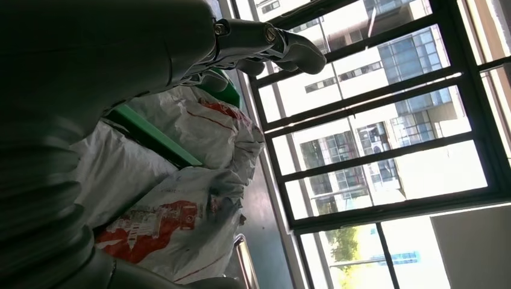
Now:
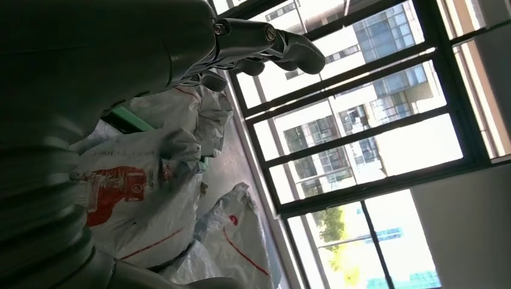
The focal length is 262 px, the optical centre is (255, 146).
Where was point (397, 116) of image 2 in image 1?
[418, 136]
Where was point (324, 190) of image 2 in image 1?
[338, 207]
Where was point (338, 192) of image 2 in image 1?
[353, 212]
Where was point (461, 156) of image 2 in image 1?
[485, 184]
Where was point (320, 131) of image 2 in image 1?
[337, 146]
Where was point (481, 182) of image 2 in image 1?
[506, 212]
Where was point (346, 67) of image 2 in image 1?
[368, 87]
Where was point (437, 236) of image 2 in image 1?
[456, 266]
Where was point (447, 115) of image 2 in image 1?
[471, 142]
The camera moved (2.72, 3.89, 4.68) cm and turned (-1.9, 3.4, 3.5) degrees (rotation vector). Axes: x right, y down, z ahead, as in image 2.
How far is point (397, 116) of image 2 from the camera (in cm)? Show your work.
Match in image 1: (418, 136)
Lens distortion: small
Without the rotation = (418, 136) rotated by (1.9, -3.4, -3.5) degrees = (396, 119)
Disparity in y = 119 - 116 = 3 px, too small to triangulate
Estimated depth ≈ 211.0 cm
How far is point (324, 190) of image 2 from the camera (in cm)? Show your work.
Match in image 1: (338, 207)
Lens distortion: small
Without the rotation = (338, 207) rotated by (1.9, -3.4, -3.5) degrees = (324, 192)
Disparity in y = 192 - 190 = 2 px, too small to triangulate
Estimated depth ≈ 241.6 cm
